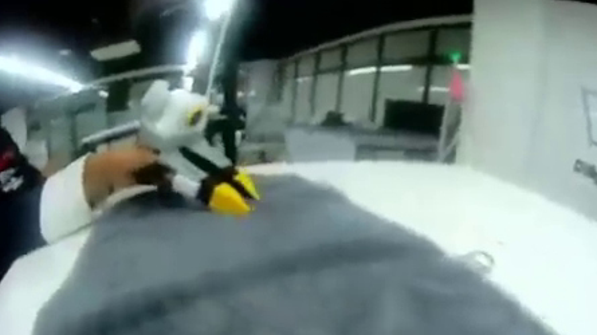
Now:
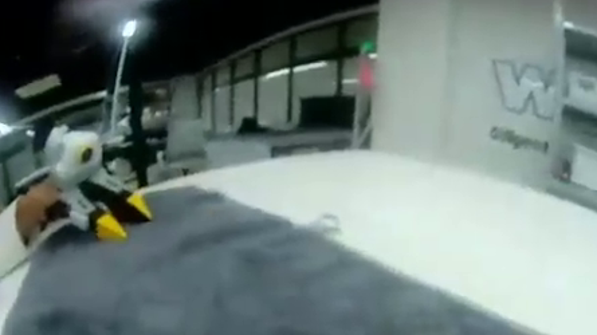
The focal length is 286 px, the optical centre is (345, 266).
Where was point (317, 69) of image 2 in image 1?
[403, 71]
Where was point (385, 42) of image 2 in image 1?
[478, 54]
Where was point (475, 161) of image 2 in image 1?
[555, 192]
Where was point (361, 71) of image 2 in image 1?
[452, 81]
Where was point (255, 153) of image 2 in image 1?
[339, 149]
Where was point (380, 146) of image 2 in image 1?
[465, 162]
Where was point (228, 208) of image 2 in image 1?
[355, 211]
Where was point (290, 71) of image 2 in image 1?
[377, 70]
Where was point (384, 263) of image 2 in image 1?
[552, 322]
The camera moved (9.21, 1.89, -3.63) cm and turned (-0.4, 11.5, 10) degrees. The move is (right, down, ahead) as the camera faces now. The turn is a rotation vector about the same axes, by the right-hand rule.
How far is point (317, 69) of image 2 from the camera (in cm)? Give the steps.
Match in image 1: (403, 71)
Lens distortion: too large to triangulate
Estimated depth ≈ 330.1 cm
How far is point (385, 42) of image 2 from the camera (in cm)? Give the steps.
Match in image 1: (478, 54)
Lens distortion: too large to triangulate
Estimated depth ≈ 199.5 cm
